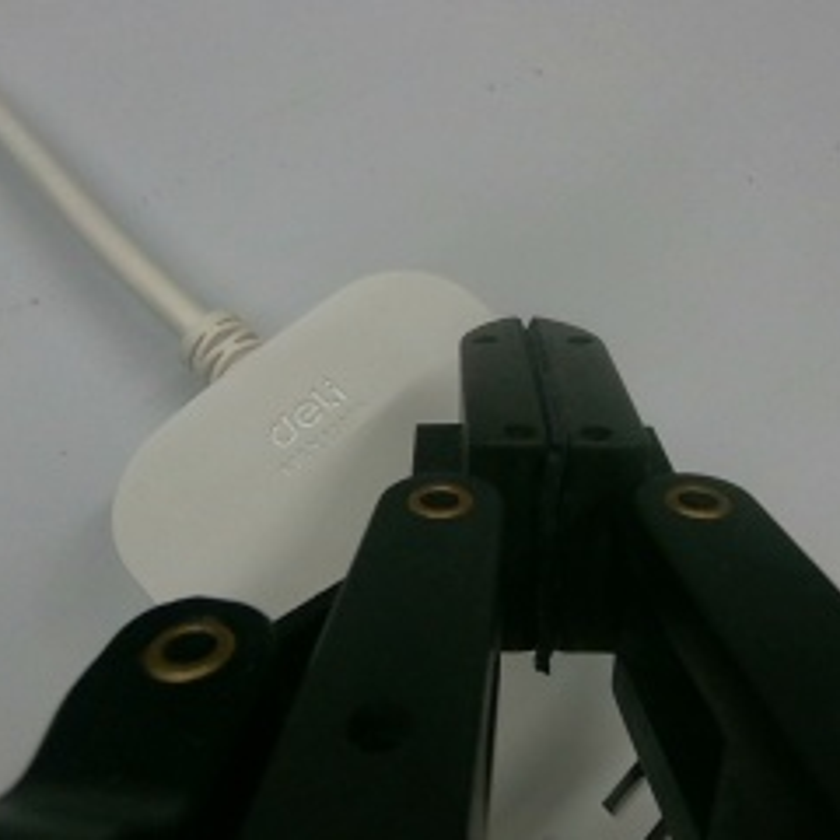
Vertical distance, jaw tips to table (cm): 4
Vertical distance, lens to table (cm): 14
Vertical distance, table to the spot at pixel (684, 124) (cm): 0
